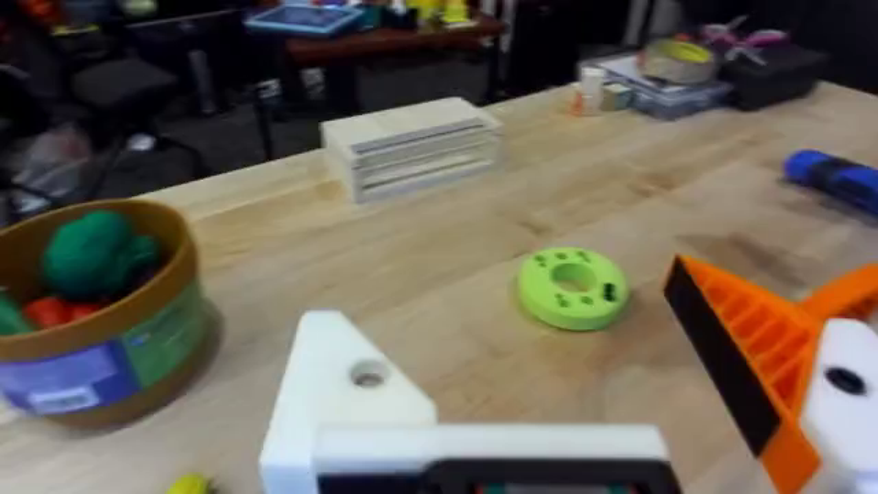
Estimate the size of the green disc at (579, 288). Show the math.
Real span ≈ 8.6 cm
Opposite edges: (519, 288), (627, 288)
Span in pixels = 627 − 519 = 108 px
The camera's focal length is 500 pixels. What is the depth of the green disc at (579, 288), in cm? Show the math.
Distance from the camera = focal length × real span / span in pixels = 500 × 8.6 / 108 = 39.8 cm
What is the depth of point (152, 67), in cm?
222.7
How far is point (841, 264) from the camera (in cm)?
45.6
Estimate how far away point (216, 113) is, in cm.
304.0
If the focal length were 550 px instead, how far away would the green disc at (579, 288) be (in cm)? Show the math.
Distance from the camera = focal length × real span / span in pixels = 550 × 8.6 / 108 = 43.8 cm
